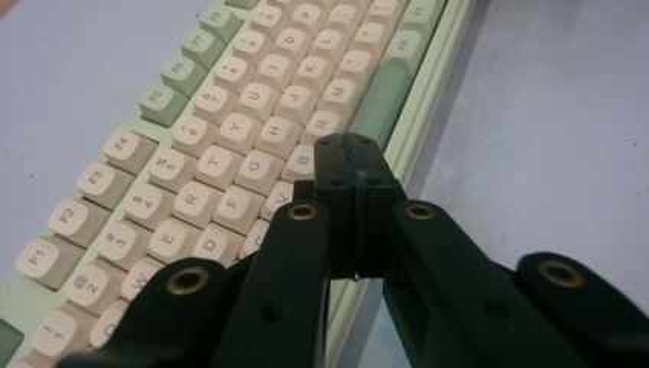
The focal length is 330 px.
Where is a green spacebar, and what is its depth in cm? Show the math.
Location: (388, 89)
Endpoints: (364, 96), (399, 112)
Size in the image = √((399 - 364)² + (112 - 96)²) = 38 px
True size ≈ 1.7 cm
Depth = focal length × true size / size in the image = 330 × 1.7 / 38 = 14.8 cm
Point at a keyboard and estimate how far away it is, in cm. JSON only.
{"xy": [290, 72], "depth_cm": 16.5}
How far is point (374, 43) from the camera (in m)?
0.161
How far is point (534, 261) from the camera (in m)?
0.064
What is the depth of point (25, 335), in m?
0.132
